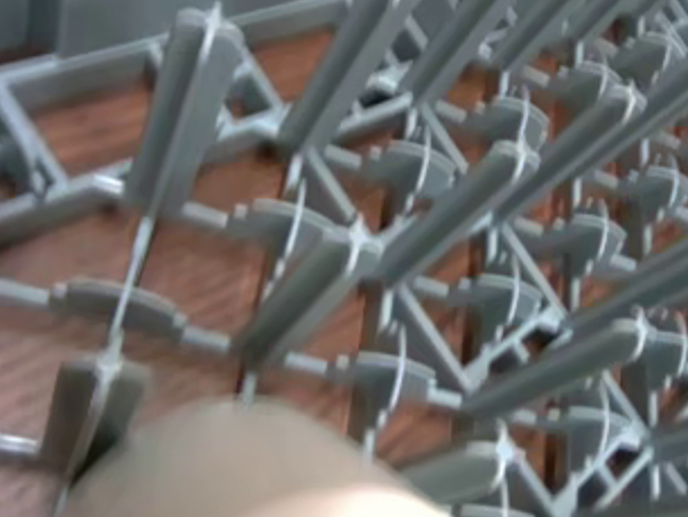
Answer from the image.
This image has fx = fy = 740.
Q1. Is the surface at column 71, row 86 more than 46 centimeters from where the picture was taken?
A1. no

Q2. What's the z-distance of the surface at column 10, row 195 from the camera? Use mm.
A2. The surface at column 10, row 195 sits about 218 millimeters away.

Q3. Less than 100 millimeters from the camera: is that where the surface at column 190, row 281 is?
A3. no

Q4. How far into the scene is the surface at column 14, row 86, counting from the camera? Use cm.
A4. Depth: 22.1 centimeters.

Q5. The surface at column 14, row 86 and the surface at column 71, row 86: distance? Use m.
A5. Straight line: 0.016 meters.

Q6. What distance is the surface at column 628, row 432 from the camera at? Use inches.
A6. The surface at column 628, row 432 sits about 9.8 inches away.

